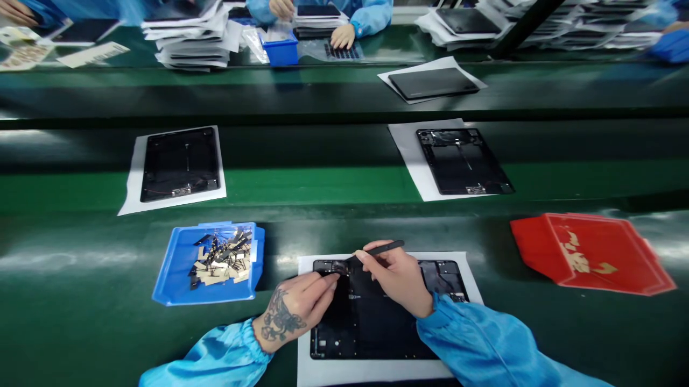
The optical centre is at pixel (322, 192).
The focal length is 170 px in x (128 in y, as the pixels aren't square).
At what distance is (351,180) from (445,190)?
0.665ft

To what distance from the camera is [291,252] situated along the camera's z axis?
302mm

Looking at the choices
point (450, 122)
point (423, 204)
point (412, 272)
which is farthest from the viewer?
point (450, 122)

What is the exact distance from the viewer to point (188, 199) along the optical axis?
0.359 meters

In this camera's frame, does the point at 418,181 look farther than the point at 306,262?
Yes

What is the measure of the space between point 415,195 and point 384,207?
0.264ft

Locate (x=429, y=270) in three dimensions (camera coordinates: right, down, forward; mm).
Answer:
(178, 173, 285)

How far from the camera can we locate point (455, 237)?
0.316 metres

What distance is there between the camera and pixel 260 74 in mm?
609

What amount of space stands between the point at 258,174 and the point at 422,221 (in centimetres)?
37.1

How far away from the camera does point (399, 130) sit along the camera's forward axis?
0.440 meters

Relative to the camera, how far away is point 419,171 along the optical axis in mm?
390

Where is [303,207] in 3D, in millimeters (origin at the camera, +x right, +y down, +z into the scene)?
(-39, 42, 343)

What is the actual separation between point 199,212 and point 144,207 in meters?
0.125

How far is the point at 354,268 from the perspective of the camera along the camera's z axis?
284 millimetres

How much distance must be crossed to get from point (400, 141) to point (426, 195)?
19.2 cm

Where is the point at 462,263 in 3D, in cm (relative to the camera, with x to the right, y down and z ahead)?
(23.7, 16.1, 28.9)

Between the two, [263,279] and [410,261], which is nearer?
[410,261]

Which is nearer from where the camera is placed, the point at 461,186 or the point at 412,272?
the point at 412,272

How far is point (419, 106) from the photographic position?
0.763m

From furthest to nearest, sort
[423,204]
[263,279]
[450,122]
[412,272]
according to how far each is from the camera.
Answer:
1. [450,122]
2. [423,204]
3. [263,279]
4. [412,272]

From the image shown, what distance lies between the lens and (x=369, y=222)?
0.327m

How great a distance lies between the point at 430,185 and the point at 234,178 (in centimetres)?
43.9
